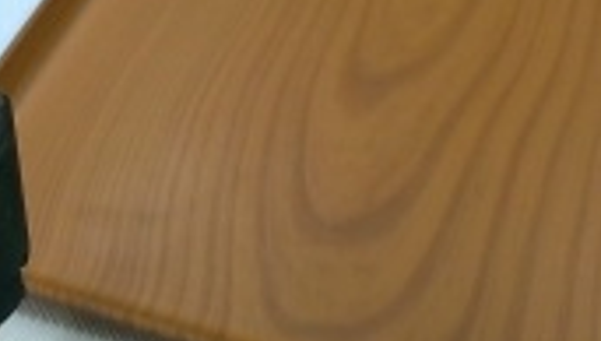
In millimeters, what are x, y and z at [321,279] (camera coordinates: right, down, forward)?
(6, 29, 205)

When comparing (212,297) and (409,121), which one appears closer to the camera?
(212,297)

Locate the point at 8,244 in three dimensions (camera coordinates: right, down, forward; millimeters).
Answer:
(-36, 9, 94)

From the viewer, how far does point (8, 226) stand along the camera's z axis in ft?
0.308

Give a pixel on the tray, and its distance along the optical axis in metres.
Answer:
(514, 61), 0.243 metres

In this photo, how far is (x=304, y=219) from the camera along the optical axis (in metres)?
0.217

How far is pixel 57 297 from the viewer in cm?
20.5

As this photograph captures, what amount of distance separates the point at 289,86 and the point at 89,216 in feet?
0.246

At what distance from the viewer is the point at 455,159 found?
22.4cm

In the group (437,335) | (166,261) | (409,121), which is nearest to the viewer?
(437,335)

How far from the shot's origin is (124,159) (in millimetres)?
236

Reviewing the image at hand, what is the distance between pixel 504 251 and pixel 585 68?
0.071m

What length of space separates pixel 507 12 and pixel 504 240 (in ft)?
0.289

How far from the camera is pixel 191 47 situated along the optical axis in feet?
0.861

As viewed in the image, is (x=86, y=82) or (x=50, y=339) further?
(x=86, y=82)

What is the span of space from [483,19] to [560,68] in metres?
0.031

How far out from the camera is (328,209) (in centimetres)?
21.8

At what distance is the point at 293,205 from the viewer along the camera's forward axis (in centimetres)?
22.0
